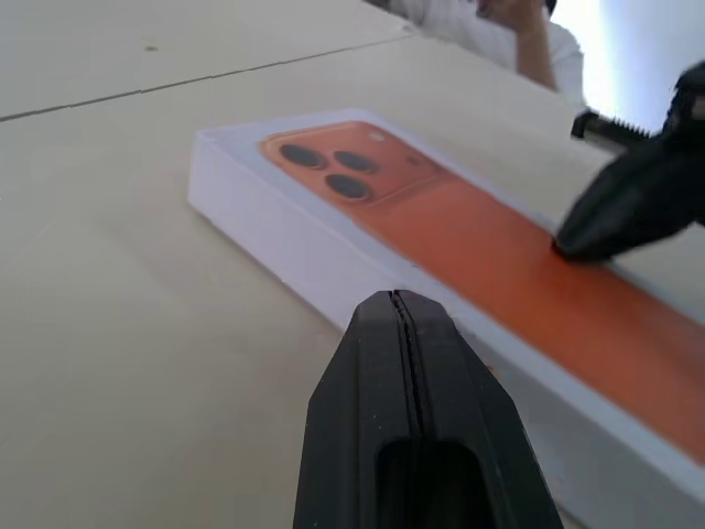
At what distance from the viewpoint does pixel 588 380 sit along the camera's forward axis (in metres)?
0.103

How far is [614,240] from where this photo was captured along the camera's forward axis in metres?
0.152

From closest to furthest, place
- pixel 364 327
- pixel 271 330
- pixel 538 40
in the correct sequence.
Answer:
pixel 364 327, pixel 271 330, pixel 538 40

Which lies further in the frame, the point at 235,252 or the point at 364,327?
the point at 235,252

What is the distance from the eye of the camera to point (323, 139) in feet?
0.536

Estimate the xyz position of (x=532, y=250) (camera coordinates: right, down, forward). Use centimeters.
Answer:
(6.2, -0.5, 14.9)

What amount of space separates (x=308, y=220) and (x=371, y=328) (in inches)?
2.08

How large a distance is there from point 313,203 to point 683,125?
0.134m

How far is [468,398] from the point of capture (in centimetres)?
6.3

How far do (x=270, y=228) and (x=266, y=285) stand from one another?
1.8 cm

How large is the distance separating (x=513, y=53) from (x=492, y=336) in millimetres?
887

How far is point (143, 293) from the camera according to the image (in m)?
0.119

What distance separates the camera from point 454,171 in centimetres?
18.4

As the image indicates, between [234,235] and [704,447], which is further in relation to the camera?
[234,235]

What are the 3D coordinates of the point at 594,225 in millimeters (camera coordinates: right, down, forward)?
(86, -15, 152)

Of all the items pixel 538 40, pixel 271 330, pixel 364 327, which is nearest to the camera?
pixel 364 327

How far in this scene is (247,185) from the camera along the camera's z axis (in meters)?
0.130

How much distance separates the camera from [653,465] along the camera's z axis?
0.294 ft

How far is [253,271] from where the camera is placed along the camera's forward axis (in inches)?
5.46

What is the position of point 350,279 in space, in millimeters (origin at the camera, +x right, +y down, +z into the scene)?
(0, 3, 118)

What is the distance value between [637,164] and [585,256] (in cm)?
3.7

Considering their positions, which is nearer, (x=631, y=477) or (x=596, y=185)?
(x=631, y=477)
